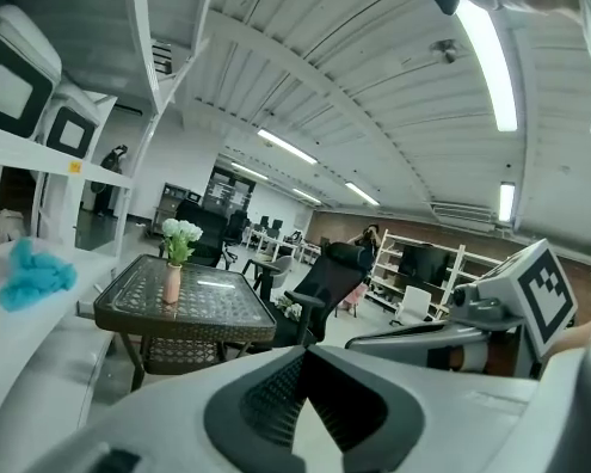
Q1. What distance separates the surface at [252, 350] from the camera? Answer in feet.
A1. 3.6 ft

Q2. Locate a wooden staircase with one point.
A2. Not in view

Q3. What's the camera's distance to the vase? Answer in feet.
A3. 1.7 ft

